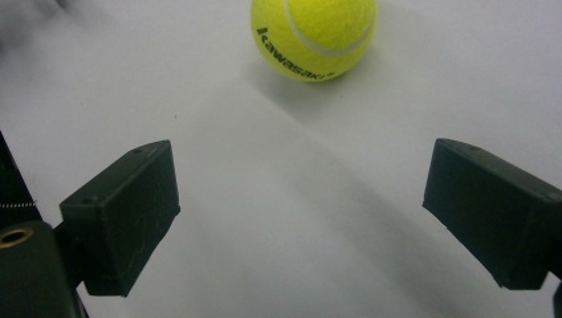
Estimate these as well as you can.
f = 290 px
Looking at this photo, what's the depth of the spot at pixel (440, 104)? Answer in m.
approximately 0.149 m
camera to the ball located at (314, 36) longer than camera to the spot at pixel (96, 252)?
yes
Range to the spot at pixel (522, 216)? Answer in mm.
approximately 63 mm
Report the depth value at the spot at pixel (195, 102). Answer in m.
approximately 0.196 m
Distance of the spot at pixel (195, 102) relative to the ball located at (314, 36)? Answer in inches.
approximately 3.9 in
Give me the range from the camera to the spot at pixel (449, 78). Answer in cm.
approximately 15.4 cm
